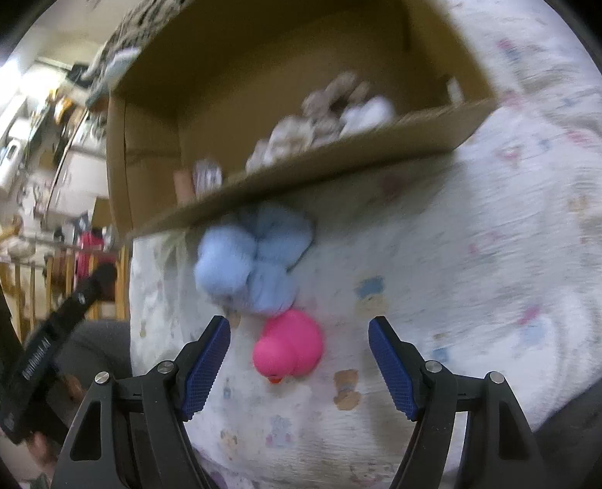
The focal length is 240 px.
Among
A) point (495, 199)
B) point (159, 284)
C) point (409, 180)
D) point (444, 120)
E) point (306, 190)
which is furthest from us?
point (159, 284)

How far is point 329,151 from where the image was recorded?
0.090 m

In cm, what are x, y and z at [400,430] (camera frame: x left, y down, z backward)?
(-5.5, 10.2, -9.2)

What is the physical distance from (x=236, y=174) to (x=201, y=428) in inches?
10.25

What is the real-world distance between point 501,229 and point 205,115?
0.289 m

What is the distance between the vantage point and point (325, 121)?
0.153 metres

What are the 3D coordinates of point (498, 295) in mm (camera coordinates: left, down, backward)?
(-107, 25, -92)

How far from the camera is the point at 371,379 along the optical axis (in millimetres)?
121

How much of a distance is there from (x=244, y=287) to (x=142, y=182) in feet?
0.581

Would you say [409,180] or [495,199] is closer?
[495,199]

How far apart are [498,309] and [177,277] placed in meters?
0.282

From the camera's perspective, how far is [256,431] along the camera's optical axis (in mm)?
140

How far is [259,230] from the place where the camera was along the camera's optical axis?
0.155 m

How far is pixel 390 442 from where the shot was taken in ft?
0.296

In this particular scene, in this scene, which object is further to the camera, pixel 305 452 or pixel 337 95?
pixel 337 95

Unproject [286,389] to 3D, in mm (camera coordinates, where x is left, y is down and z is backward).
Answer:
(10, 104, -148)

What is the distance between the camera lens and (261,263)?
5.47 inches

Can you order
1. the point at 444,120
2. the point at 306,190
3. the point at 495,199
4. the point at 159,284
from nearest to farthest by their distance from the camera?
the point at 444,120 < the point at 495,199 < the point at 306,190 < the point at 159,284

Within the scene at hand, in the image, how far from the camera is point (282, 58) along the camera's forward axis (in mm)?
176

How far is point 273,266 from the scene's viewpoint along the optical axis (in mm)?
145

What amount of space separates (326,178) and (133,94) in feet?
0.810

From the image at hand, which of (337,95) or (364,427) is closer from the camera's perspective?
(364,427)

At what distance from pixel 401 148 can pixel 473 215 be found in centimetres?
5.6
